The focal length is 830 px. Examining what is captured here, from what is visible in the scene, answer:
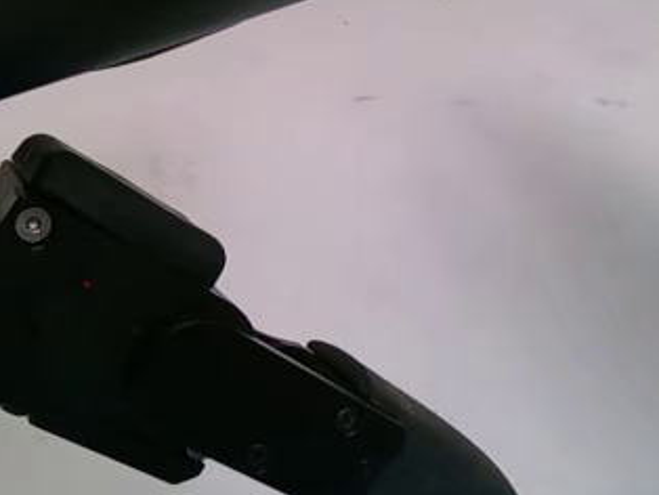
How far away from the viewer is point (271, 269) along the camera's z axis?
0.959 ft

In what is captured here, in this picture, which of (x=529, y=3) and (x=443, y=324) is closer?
(x=443, y=324)

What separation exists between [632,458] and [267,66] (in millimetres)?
216

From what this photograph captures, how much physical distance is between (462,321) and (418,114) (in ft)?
0.333

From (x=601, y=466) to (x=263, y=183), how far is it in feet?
0.502

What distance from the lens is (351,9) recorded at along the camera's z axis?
38.7 cm

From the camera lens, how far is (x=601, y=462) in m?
0.242

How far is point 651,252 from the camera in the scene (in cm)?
28.7

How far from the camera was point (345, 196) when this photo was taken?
31.2cm

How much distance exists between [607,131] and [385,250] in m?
0.104

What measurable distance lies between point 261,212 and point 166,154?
0.053 metres

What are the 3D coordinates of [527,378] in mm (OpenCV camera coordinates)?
(60, 39, 260)

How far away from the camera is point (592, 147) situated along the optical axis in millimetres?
320

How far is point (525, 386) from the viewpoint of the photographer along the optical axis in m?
0.259

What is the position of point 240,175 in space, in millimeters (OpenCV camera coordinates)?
(-35, -29, 322)

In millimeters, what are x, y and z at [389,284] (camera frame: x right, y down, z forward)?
(20, 12, 286)

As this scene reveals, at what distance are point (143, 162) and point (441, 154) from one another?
0.119m

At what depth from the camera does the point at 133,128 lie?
342mm

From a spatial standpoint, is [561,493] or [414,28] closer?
[561,493]

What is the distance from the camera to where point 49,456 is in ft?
0.823
